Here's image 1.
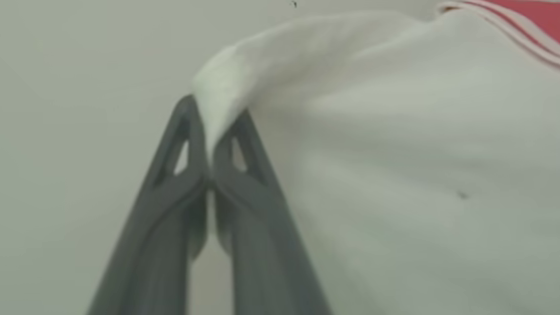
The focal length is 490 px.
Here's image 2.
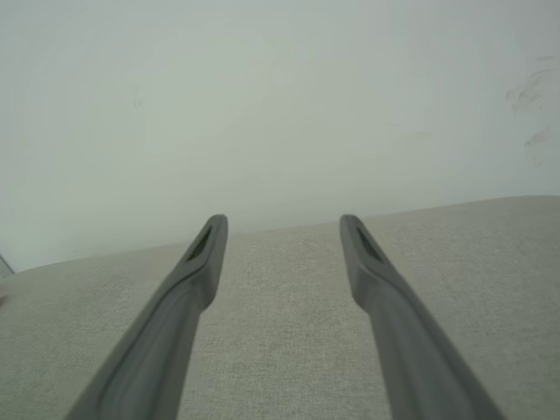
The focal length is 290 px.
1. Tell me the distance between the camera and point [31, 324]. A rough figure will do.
0.38 metres
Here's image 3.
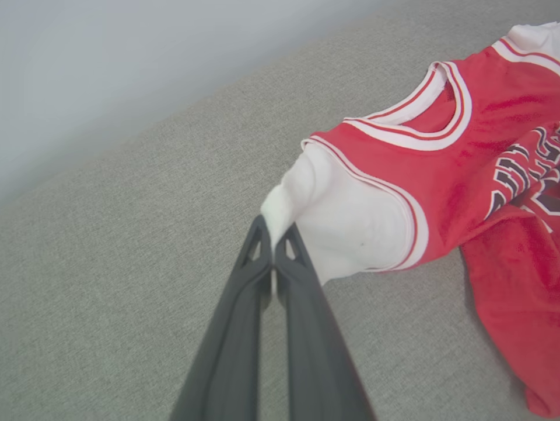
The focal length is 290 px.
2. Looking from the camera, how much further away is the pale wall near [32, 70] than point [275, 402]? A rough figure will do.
0.14 metres
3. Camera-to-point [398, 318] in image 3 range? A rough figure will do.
0.22 metres
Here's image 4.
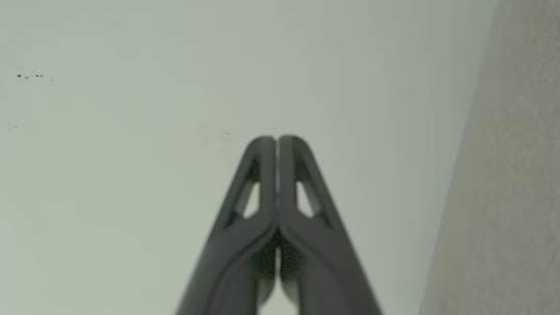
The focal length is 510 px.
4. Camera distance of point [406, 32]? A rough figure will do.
0.58 metres
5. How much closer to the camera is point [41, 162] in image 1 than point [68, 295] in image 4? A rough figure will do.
0.41 metres
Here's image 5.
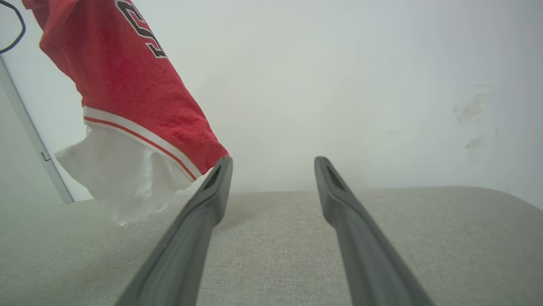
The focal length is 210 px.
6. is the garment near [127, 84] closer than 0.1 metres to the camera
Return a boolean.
false
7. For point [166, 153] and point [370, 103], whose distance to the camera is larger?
point [370, 103]
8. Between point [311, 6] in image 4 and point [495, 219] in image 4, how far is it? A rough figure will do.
0.34 metres
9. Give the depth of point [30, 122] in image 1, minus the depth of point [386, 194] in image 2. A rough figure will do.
-0.22 metres
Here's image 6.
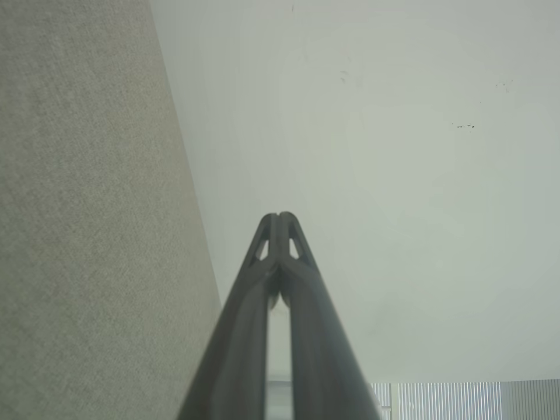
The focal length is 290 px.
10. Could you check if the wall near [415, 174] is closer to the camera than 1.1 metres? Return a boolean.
true
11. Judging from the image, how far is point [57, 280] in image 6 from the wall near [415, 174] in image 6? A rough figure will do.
0.62 metres
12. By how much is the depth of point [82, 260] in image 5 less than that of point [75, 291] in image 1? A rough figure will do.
0.11 metres
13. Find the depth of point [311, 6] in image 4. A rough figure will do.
0.56 metres
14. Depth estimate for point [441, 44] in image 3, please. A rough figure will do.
0.33 metres
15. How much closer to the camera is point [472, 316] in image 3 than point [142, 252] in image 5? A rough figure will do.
0.11 metres
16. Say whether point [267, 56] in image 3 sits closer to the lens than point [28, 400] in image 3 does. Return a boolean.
false
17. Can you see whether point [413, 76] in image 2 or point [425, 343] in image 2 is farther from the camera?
point [413, 76] in image 2
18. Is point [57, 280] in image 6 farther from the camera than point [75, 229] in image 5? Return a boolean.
false
